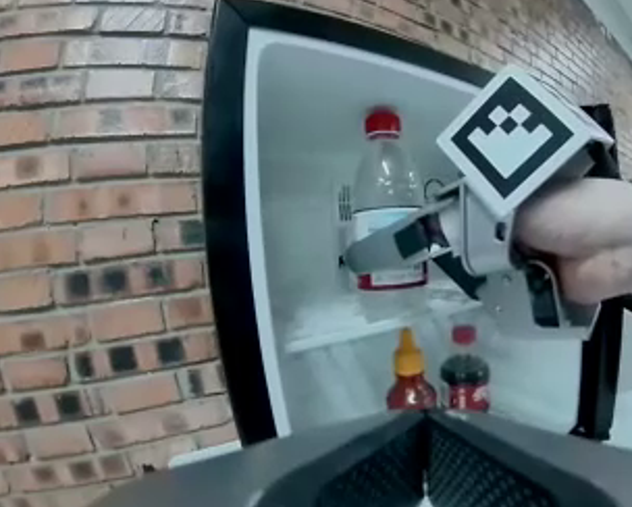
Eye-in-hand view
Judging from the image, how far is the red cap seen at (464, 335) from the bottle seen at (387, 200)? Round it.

approx. 19 cm

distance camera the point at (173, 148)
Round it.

approx. 51 cm

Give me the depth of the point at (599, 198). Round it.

approx. 12 cm

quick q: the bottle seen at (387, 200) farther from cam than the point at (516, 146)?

yep

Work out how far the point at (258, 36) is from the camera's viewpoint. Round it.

approx. 18 cm

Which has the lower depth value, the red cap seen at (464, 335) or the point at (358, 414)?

the red cap seen at (464, 335)

